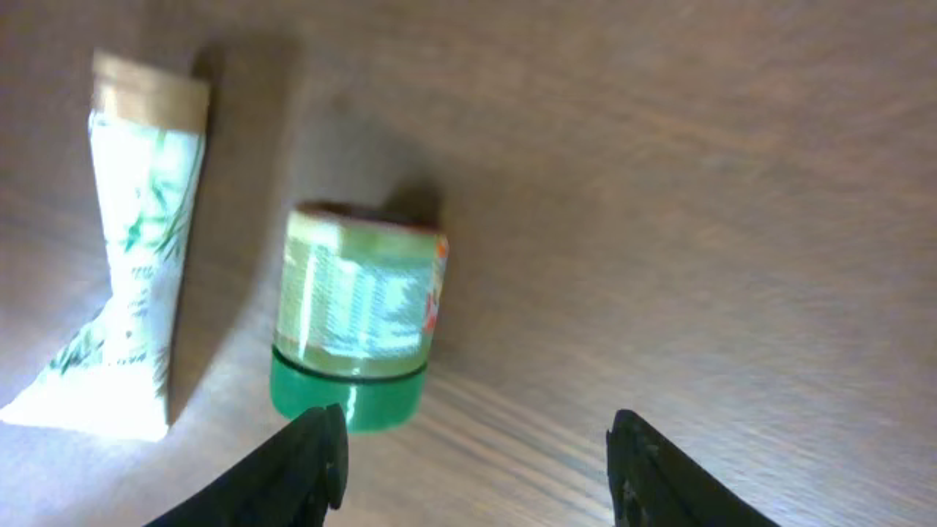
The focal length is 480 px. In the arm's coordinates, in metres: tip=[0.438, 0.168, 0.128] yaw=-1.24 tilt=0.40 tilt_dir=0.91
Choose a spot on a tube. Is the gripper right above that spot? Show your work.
Tube: pixel (95, 394)
Where the gripper would land: (530, 310)
Error right in the image ~ -0.225 m
Error up in the image ~ -0.050 m
Image right, in the arm's axes = (cos(yaw), sin(yaw)) = (cos(-1.24), sin(-1.24)) = (0.325, -0.946)
Image up, in the arm's axes = (-sin(yaw), cos(yaw)) = (0.946, 0.325)
Move = error right * image right + error up * image up = -0.225 * (0.325, -0.946) + (-0.050) * (0.946, 0.325) = (-0.120, 0.197) m
Target = tip + move = (0.438, 0.168) + (-0.120, 0.197) = (0.318, 0.365) m
Length of the move = sqrt((-0.120)**2 + 0.197**2) = 0.231 m
Lined up (within 0.02 m)? 0.231 >= 0.02, so no
